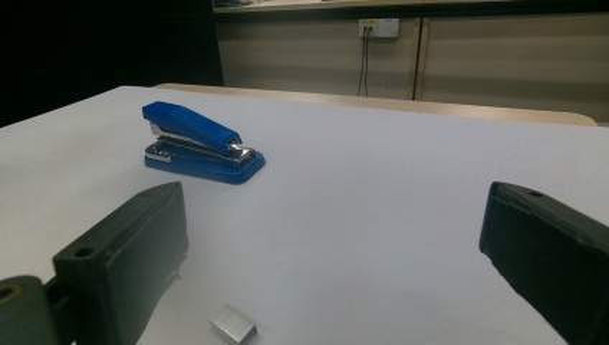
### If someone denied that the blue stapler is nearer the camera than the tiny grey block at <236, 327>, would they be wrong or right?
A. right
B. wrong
A

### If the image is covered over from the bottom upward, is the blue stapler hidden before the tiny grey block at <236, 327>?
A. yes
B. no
B

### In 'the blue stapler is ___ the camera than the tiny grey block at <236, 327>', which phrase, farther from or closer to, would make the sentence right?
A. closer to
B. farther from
B

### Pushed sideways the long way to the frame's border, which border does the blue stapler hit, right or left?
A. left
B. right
B

